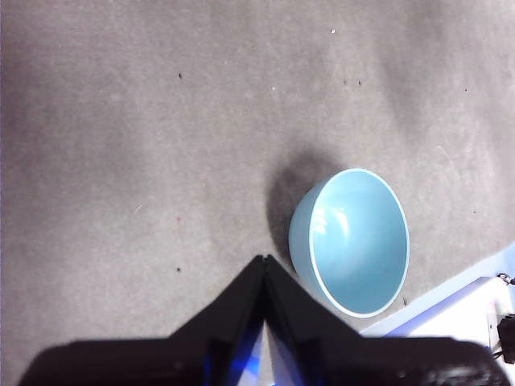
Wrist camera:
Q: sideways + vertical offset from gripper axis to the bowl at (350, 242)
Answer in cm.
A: 8.3 centimeters to the right, then 9.7 centimeters down
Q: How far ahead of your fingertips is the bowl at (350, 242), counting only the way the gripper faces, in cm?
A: Roughly 20.9 centimeters
